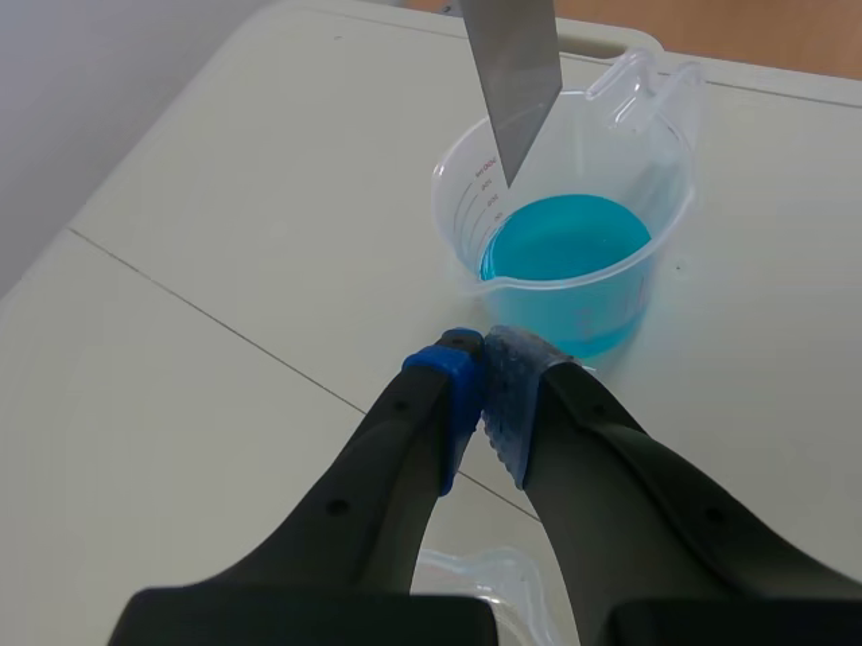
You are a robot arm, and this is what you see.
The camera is 24.5 cm above the table.
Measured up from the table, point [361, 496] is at 17.8 cm.
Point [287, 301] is 0.0 cm above the table.
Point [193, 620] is 20.3 cm above the table.
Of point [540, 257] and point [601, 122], point [540, 257] is lower.
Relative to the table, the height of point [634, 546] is 16.2 cm.
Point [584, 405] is 15.3 cm above the table.
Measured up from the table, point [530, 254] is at 1.9 cm.
